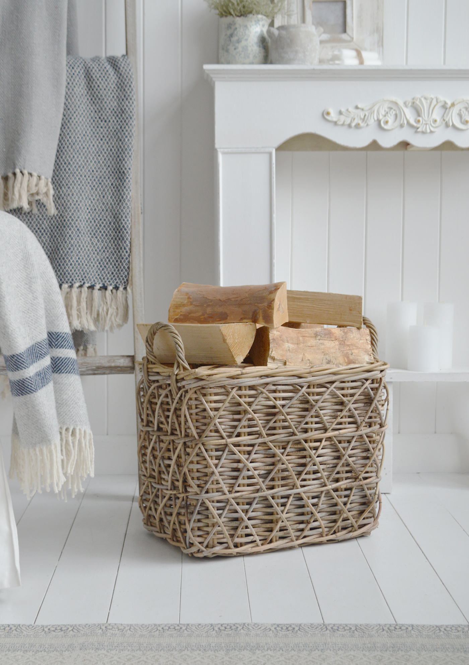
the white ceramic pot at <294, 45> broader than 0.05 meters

yes

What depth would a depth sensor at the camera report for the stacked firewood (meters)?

1.9 meters

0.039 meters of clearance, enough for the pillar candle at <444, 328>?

no

